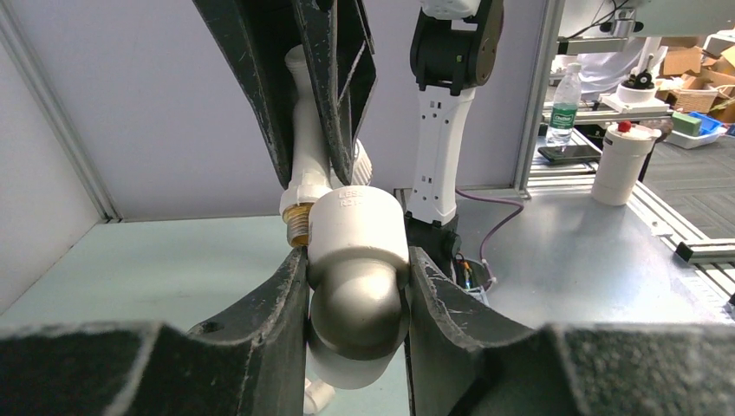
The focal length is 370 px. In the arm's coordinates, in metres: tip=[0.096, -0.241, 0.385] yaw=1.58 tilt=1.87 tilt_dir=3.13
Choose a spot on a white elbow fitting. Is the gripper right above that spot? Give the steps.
White elbow fitting: at (358, 246)
Where the gripper would land: (364, 253)
Gap right in the picture: about 0.000 m
Gap up in the picture: about -0.021 m
Picture right, in the arm's axes = (cos(yaw), sin(yaw)) = (cos(1.58), sin(1.58)) = (-0.009, 1.000)
Picture up, in the arm's axes = (-sin(yaw), cos(yaw)) = (-1.000, -0.009)
Move = gap right * picture right + gap up * picture up = 0.000 * (-0.009, 1.000) + (-0.021) * (-1.000, -0.009) = (0.021, 0.000) m
New position = tip + move = (0.096, -0.241) + (0.021, 0.000) = (0.117, -0.241) m
Length of the move = sqrt(0.021^2 + 0.000^2) = 0.021 m
Lined up (within 0.02 m)? 0.021 >= 0.02, so no
